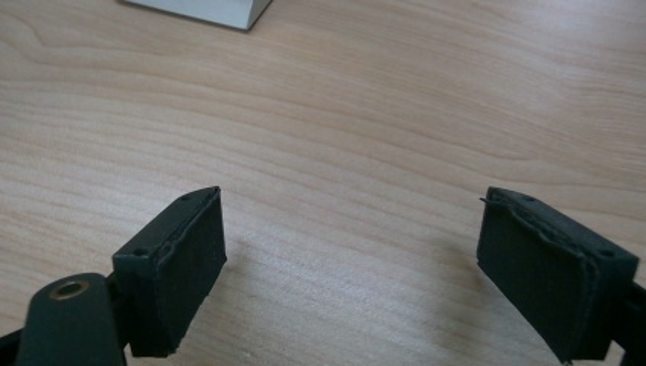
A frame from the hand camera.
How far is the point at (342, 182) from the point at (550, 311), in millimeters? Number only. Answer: 75
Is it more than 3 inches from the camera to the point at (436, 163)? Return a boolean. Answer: true
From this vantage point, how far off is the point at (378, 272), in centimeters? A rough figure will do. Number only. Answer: 11
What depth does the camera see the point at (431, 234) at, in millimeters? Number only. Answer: 116
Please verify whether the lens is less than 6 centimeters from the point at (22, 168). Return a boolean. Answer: false
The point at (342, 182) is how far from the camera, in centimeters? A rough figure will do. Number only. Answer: 13
